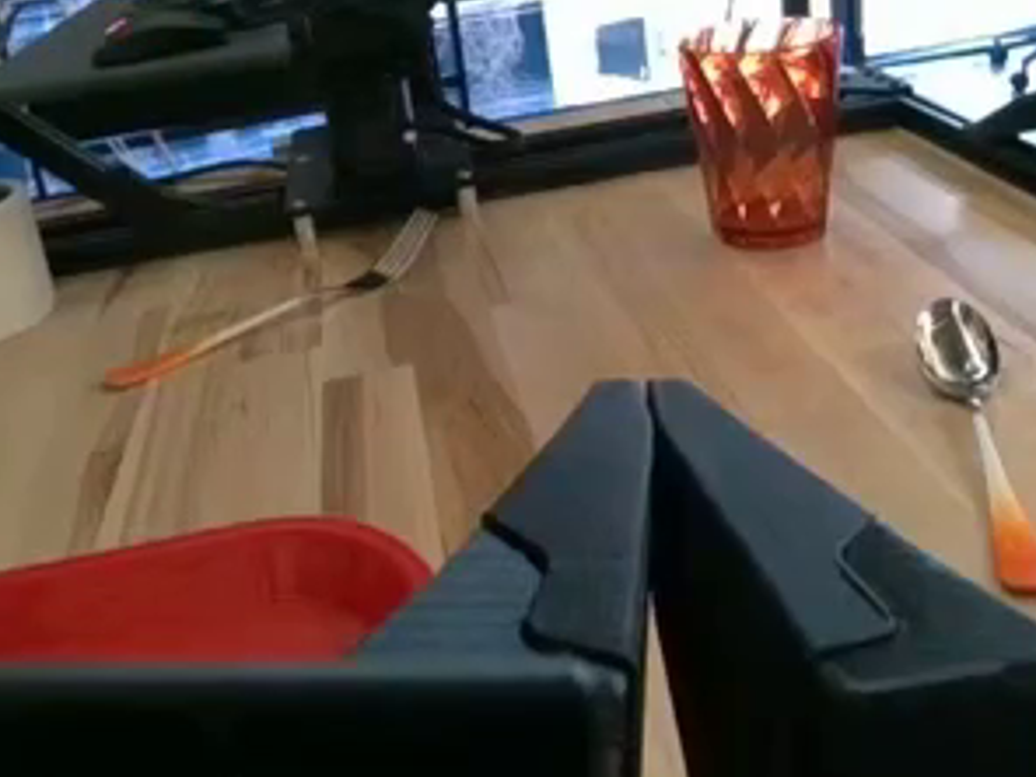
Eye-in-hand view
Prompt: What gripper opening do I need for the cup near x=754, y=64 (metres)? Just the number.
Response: 0.074

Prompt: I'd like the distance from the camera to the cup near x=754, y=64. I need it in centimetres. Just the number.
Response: 61.1

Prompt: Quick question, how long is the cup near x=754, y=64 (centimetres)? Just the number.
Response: 13.1

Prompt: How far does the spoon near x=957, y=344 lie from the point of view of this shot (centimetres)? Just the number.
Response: 48.0

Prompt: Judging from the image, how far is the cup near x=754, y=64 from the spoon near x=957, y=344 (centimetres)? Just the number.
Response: 20.0

